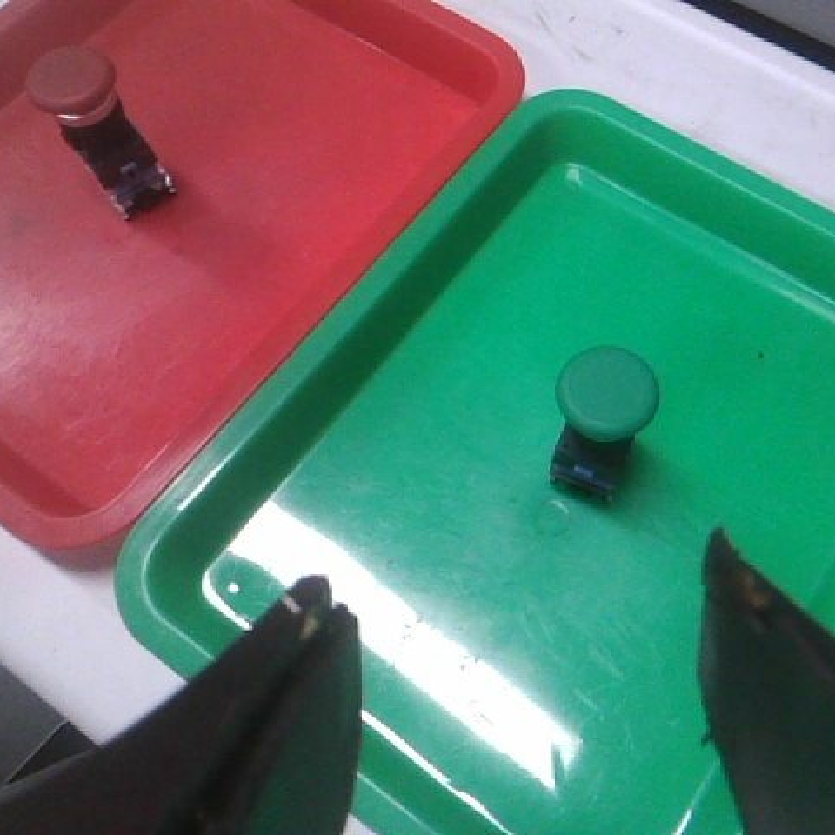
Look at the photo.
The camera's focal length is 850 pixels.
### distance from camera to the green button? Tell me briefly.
31.3 centimeters, roughly.

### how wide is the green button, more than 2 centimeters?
Yes

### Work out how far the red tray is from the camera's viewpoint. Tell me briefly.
That's 45.9 centimeters.

